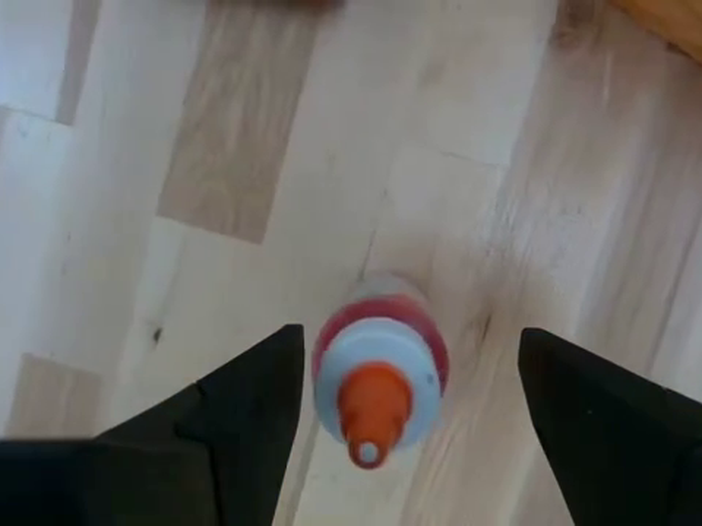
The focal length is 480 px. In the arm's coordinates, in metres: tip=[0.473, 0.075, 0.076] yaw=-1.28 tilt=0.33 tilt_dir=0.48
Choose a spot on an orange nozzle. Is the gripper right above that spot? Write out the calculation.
Orange nozzle: at (373, 401)
Spot straight below the gripper: (414, 346)
Gap right in the image ≈ -0.009 m
Gap up in the image ≈ -0.008 m
Image right, in the arm's axes = (cos(yaw), sin(yaw)) = (cos(-1.28), sin(-1.28)) = (0.287, -0.958)
Image up, in the arm's axes = (-sin(yaw), cos(yaw)) = (0.958, 0.287)
Move = gap right * image right + gap up * image up = -0.009 * (0.287, -0.958) + (-0.008) * (0.958, 0.287) = (-0.010, 0.006) m
Goal = tip + move = (0.473, 0.075) + (-0.010, 0.006) = (0.463, 0.081) m
Distance to move = sqrt((-0.010)^2 + 0.006^2) = 0.012 m
Lined up (within 0.02 m)? 0.012 < 0.02, so yes
